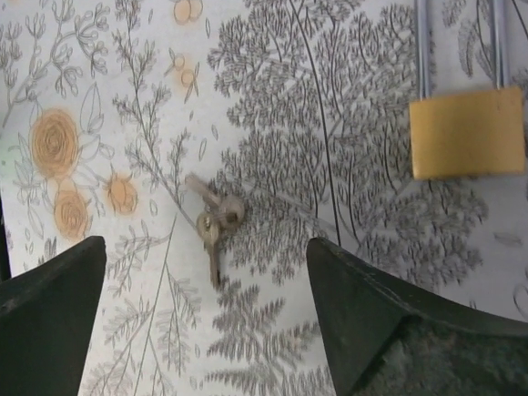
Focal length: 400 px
Prompt: Which of these is nearer to the robot's fingertips: the padlock or the key at (208, 230)?
Response: It's the key that's closer.

